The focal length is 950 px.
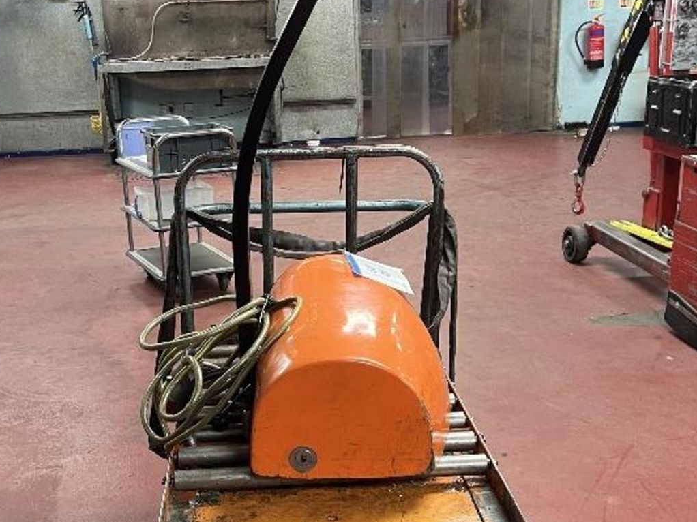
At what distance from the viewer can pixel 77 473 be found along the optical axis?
3.28 m

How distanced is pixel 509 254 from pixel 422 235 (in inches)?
31.8

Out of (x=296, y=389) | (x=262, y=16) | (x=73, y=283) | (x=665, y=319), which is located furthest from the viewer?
(x=262, y=16)

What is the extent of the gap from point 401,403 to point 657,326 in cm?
334

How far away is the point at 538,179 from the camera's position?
859cm

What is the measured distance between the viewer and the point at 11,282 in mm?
5787

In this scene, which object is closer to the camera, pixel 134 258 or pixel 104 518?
pixel 104 518

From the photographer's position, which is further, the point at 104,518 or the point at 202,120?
the point at 202,120

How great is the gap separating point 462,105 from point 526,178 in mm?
2918

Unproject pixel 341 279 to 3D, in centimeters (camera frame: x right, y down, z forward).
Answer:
(-2, 4, 213)

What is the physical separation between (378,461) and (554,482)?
1574 millimetres

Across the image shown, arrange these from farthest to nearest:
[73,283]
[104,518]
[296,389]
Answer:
[73,283], [104,518], [296,389]

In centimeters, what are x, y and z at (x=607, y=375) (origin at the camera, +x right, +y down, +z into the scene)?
(111, 50, 412)

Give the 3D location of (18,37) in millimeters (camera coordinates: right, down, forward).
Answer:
(-3606, -2442, 10366)

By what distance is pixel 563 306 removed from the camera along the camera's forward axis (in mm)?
5098

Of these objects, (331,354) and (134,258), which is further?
(134,258)

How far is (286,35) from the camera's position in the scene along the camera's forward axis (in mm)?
2083

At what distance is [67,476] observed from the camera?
3271 millimetres

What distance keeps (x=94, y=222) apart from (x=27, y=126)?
12.5ft

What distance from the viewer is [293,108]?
35.3ft

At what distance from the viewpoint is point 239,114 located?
10569mm

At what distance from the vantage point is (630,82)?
1121 cm

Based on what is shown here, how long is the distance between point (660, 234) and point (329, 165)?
180 inches
